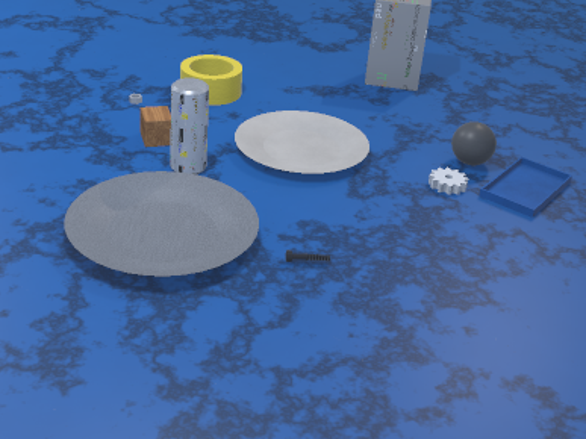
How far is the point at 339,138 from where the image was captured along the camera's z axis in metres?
1.417

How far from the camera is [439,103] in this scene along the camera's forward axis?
5.178ft

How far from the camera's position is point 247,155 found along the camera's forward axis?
132.8 cm

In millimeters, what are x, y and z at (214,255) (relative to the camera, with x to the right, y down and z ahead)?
(-98, 44, 1114)

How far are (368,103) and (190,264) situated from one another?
586 millimetres

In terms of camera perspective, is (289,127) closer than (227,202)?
No

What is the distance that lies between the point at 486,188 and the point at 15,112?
0.747 meters

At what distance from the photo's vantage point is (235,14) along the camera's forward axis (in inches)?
74.42

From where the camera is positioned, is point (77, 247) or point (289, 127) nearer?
point (77, 247)

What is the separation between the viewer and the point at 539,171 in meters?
1.385

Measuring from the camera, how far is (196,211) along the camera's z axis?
1208 millimetres

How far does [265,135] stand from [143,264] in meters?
0.397

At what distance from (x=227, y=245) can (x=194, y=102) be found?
0.226 m

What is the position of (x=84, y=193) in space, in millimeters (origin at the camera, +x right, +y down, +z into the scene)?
(-280, -35, 1190)

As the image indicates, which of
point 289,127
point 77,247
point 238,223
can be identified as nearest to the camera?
point 77,247

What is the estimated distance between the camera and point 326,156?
137.0 centimetres

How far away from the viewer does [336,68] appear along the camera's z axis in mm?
1677
